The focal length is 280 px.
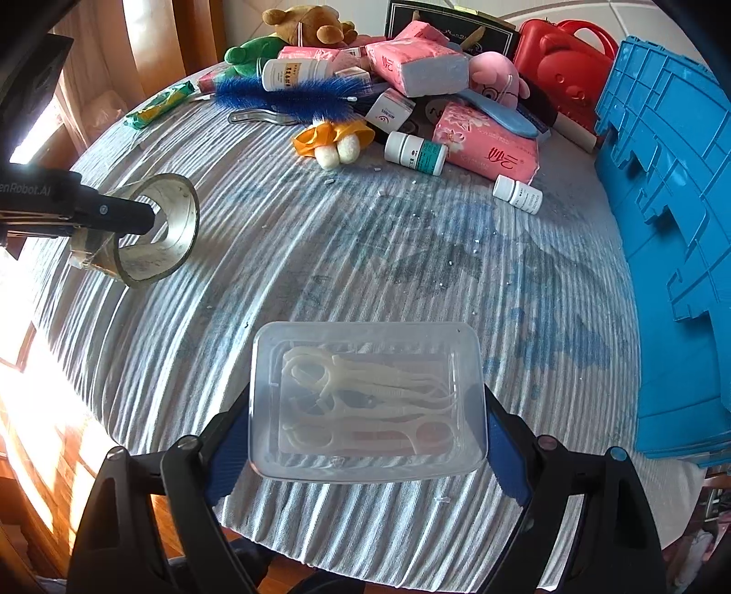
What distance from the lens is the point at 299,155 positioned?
26.3 cm

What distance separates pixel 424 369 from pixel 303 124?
1.126 feet

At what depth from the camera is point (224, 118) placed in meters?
0.310

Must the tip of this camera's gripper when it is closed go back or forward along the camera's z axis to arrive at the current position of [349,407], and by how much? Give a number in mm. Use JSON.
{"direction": "back", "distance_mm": 38}

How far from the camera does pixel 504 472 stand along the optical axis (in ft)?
0.233

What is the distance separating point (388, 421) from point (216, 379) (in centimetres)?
12.7

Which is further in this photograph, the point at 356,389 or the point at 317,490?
the point at 317,490

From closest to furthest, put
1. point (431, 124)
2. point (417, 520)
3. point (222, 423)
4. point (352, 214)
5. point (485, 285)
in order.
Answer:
point (222, 423)
point (417, 520)
point (485, 285)
point (352, 214)
point (431, 124)

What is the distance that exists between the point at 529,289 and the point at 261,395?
0.711 feet

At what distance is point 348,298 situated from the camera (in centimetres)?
19.3

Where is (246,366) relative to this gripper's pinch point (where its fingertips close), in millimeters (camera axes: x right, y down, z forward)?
(-77, 0, 38)

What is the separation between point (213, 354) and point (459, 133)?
11.59 inches

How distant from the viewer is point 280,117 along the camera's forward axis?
0.284 m

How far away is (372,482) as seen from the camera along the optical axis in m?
0.082

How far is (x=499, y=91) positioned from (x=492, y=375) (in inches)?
14.33

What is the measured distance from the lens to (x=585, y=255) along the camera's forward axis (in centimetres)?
23.7

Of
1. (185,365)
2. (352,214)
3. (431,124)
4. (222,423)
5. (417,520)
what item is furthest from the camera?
(431,124)

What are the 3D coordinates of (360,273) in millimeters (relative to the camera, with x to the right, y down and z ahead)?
(-3, -26, 203)

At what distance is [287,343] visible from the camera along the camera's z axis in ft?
0.331

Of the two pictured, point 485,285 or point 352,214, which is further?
point 352,214

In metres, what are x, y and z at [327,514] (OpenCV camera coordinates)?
(-0.022, 0.120, 0.132)

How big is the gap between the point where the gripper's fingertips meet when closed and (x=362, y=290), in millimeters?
84

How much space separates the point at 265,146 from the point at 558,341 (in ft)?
1.168

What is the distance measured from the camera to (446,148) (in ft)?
0.771

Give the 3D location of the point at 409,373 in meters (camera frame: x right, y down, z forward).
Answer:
(0.016, 0.022, 0.096)

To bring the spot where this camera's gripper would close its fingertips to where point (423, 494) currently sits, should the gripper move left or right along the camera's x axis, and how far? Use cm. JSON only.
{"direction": "right", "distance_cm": 3.4}

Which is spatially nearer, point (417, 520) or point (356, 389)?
point (356, 389)
